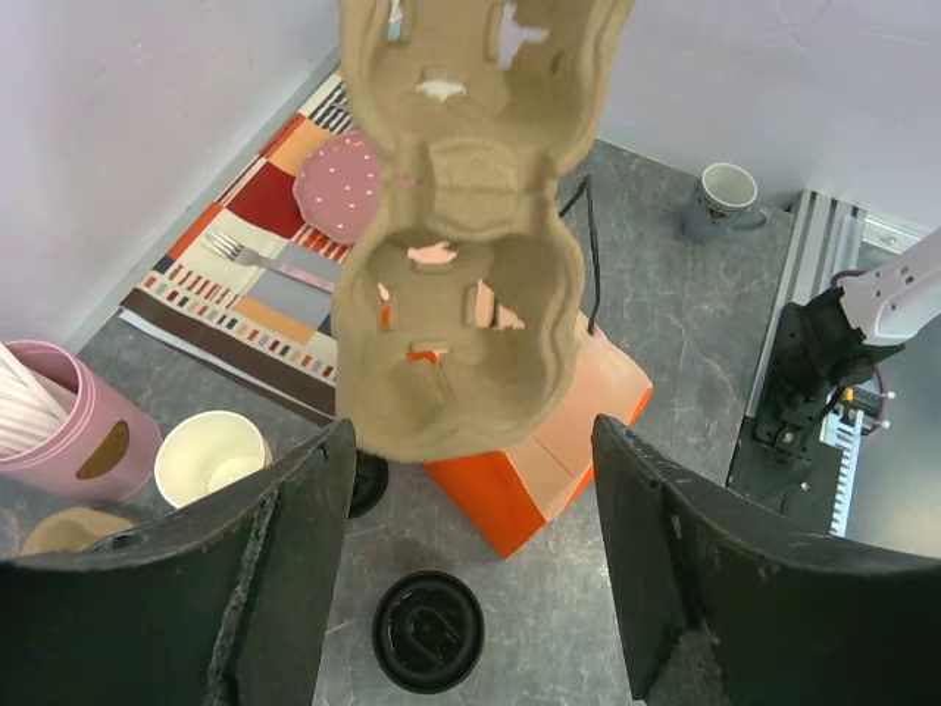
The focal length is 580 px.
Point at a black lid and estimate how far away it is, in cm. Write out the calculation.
Location: (430, 617)
Edges: (374, 632), (482, 632)
Size in the image = 482 - 374 = 108 px
Physical size ≈ 8.5 cm
Depth = focal length × physical size / size in the image = 580 × 8.5 / 108 = 45.6 cm
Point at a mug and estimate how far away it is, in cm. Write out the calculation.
Location: (724, 206)
Edges: (712, 164), (729, 231)
Size in the image = √((729 - 712)² + (231 - 164)²) = 69 px
Physical size ≈ 8.6 cm
Depth = focal length × physical size / size in the image = 580 × 8.6 / 69 = 72.3 cm
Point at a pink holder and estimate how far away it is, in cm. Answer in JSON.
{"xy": [96, 462], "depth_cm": 49.5}
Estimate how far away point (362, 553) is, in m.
0.563
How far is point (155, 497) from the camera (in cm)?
57.1
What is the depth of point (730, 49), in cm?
70.3
